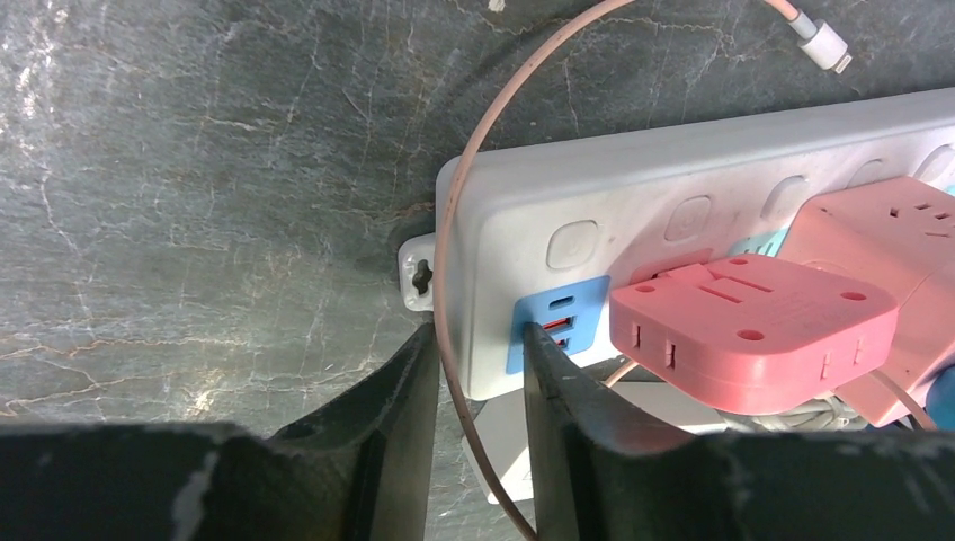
The gap from the gripper tips to the white power strip at (595, 211) is around 50 mm.
